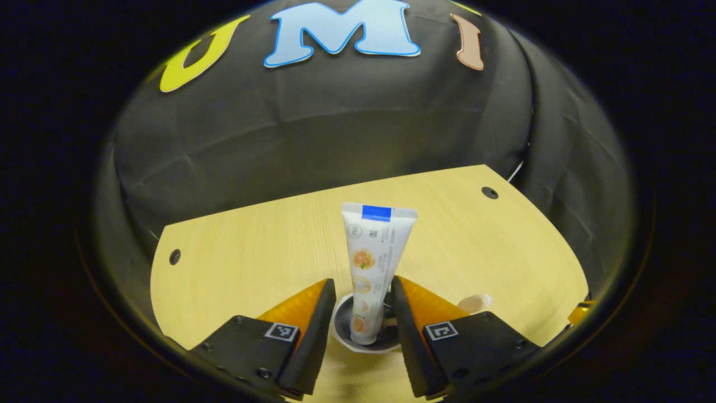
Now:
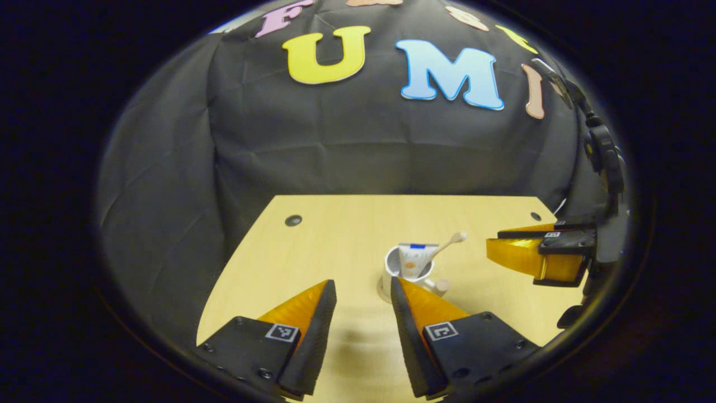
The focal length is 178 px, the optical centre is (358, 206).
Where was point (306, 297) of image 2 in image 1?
on the gripper
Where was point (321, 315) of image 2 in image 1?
on the gripper
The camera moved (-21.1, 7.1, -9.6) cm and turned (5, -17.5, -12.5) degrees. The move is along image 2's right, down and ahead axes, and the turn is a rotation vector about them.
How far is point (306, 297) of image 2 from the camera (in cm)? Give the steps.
Match in image 1: it moves with the camera, so can't triangulate
Depth by eye ≈ 10.9 cm
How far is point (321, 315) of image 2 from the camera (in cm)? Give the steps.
Match in image 1: it moves with the camera, so can't triangulate
Depth by eye ≈ 8.7 cm
